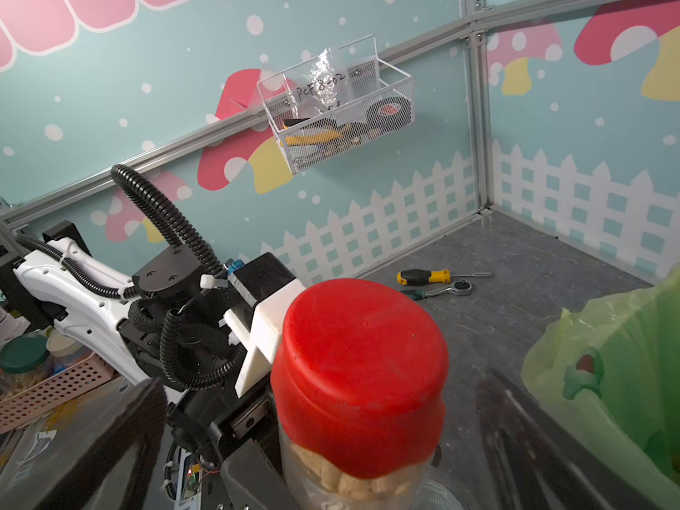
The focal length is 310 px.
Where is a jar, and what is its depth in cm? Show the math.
Position in the image: (24, 357)
Opposite edges: (15, 338), (34, 384)
Size in pixels = √((34 - 15)² + (384 - 338)²) = 50 px
Real size ≈ 10.7 cm
Distance = focal length × real size / size in pixels = 310 × 10.7 / 50 = 66.3 cm
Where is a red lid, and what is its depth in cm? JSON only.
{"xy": [361, 361], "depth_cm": 10.2}
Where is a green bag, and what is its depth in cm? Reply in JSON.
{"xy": [640, 370], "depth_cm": 21.7}
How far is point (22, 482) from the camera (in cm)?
5.4
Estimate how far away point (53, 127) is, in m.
0.55
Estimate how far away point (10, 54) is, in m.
0.50
